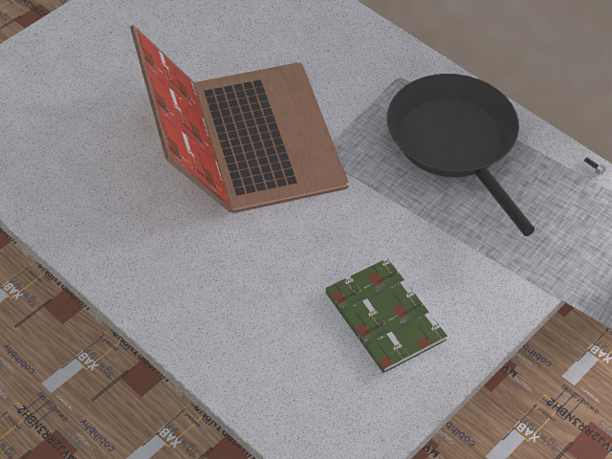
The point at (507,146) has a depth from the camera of 2.09m.
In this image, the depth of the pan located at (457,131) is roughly 2.15m.
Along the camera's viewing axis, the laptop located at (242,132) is 2.13m out.
